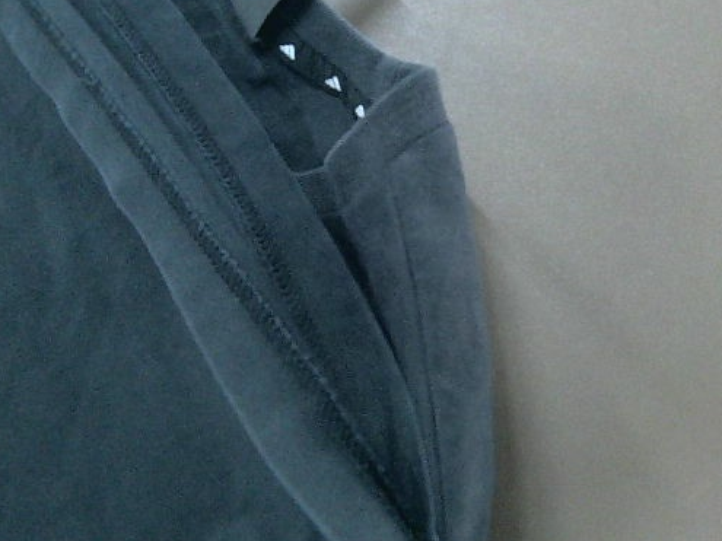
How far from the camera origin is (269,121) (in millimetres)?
226

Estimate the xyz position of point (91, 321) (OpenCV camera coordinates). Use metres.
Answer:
(-0.090, 0.017, 0.230)

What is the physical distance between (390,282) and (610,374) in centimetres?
7.1

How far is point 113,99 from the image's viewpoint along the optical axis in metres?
0.23

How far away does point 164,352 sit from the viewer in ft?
0.73

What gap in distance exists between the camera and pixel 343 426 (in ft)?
0.63

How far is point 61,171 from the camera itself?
0.24 m

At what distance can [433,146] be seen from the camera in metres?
0.20

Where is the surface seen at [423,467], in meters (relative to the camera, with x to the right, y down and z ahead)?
(0.017, 0.054, 0.185)

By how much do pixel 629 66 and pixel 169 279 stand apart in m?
0.16

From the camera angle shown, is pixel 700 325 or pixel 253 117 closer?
pixel 700 325

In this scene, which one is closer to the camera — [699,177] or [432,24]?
[699,177]

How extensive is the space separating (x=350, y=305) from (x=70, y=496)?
0.11m

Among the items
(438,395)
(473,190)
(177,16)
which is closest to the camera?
(438,395)

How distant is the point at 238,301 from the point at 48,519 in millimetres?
94

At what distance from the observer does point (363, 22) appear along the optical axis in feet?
0.75

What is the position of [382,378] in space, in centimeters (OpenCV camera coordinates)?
(0.6, 3.1, 19.6)

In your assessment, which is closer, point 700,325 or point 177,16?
point 700,325

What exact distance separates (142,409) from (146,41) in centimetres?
12.5

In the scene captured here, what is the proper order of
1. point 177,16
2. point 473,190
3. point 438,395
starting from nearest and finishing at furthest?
point 438,395 < point 473,190 < point 177,16

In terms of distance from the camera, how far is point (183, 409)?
8.59 inches

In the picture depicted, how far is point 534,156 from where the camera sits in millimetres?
211

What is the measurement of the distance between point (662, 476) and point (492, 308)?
68 millimetres
